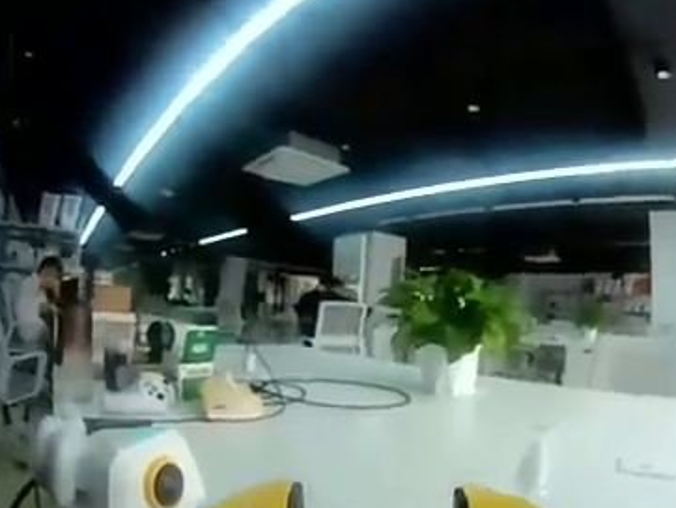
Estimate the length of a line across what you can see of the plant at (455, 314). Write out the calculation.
Physical size: about 29.7 cm
Edge pixels: (400, 320), (521, 309)
Size in the image = sqrt((521 - 400)^2 + (320 - 309)^2) = 121 px
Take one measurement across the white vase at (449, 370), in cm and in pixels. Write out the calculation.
Physical size: about 14.4 cm
Edge pixels: (421, 370), (477, 370)
Size in the image = 477 - 421 = 56 px
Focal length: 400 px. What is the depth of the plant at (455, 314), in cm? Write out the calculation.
Depth = focal length * physical size / size in the image = 400 * 29.7 / 121 = 98.2 cm
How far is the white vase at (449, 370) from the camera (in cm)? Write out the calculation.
Depth = focal length * physical size / size in the image = 400 * 14.4 / 56 = 102.9 cm
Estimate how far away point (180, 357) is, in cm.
70.7
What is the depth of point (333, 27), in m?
2.156
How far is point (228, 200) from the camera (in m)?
4.912
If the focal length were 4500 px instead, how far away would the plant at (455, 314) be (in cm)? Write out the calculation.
Depth = focal length * physical size / size in the image = 4500 * 29.7 / 121 = 1104.5 cm
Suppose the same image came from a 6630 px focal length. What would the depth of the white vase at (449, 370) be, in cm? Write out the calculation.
Depth = focal length * physical size / size in the image = 6630 * 14.4 / 56 = 1704.9 cm
